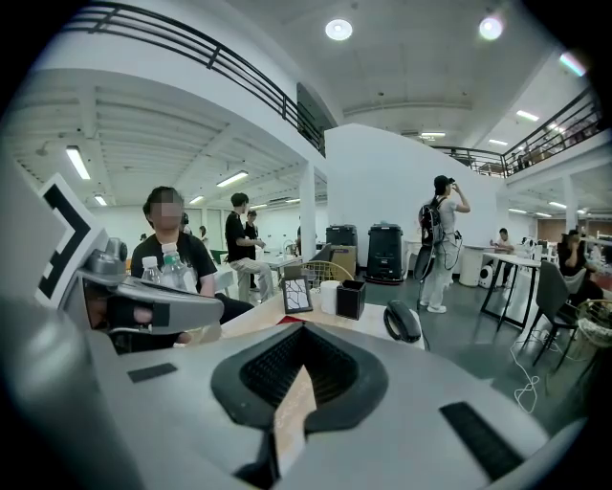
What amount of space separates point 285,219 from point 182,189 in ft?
11.771

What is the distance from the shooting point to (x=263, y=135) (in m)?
1.636

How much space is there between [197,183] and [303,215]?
298.2 centimetres

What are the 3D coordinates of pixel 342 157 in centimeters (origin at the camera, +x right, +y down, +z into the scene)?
(83.9, -214.1, 295.5)

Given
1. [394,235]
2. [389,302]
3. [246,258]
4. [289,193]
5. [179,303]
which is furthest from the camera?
[289,193]

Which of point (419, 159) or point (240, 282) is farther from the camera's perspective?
point (419, 159)

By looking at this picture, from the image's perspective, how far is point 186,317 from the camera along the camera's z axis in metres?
0.094

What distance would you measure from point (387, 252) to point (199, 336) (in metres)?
2.617

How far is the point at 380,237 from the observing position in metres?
2.337

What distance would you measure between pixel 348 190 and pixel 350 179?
0.268 meters

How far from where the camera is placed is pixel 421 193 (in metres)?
2.355

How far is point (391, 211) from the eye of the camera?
264.3 cm

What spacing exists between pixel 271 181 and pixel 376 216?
285.2 cm

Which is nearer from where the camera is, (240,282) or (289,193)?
(240,282)

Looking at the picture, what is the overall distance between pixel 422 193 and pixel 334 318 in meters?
3.216

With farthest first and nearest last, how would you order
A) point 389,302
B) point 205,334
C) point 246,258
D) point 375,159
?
point 375,159, point 246,258, point 389,302, point 205,334

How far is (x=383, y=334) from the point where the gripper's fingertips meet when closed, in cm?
41.4

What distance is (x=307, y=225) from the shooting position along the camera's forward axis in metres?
2.726

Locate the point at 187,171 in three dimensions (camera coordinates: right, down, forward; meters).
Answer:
(-2.444, -1.616, 2.271)

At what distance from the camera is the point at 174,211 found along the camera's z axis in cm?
57.9

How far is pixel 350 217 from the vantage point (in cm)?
300.2

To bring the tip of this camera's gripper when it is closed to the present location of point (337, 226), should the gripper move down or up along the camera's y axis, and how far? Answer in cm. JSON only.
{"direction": "up", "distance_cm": 49.2}

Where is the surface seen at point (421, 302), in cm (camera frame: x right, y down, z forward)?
(147.4, 67.9, 151.2)

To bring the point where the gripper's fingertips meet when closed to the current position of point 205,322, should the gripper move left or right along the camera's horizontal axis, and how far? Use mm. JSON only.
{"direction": "left", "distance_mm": 87}

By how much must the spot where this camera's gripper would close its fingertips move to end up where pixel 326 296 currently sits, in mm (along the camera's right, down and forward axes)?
(82, 120, 419)

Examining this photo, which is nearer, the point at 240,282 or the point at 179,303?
the point at 179,303

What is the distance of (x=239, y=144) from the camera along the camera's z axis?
2.003 m
